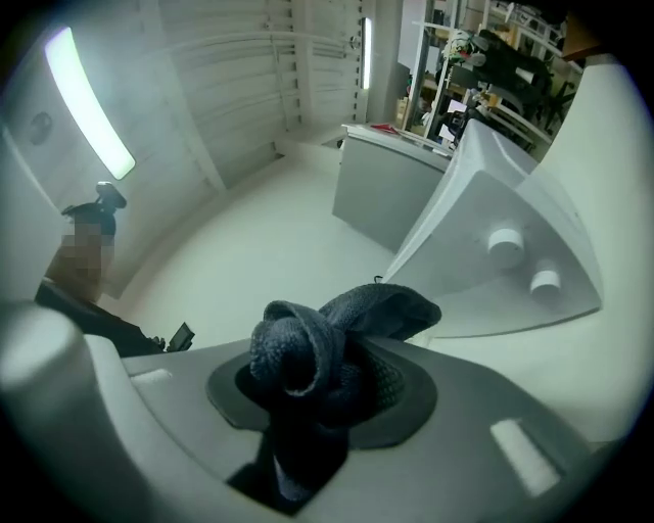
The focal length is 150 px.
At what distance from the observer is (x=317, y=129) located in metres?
1.70

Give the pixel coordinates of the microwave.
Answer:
(508, 258)

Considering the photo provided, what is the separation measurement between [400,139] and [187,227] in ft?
6.07

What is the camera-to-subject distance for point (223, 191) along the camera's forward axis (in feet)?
4.70

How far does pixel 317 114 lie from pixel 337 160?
1.39 meters

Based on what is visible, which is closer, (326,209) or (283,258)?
(283,258)

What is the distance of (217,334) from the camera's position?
77.2 cm

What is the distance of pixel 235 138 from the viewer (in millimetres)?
1304

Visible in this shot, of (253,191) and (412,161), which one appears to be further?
(253,191)

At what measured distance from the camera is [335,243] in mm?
1068

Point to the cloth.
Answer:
(330, 345)

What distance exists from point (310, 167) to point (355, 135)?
1130 mm

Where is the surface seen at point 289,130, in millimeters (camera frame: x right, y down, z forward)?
(-496, -1755, 1739)

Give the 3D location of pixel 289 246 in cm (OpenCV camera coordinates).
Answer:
(-25.5, -7.9, 107.0)

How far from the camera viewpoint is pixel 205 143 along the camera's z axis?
109.5 cm

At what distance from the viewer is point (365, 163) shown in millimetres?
693

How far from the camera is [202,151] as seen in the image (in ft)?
3.34

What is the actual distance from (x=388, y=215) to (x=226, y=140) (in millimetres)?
1794

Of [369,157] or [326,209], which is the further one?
[326,209]
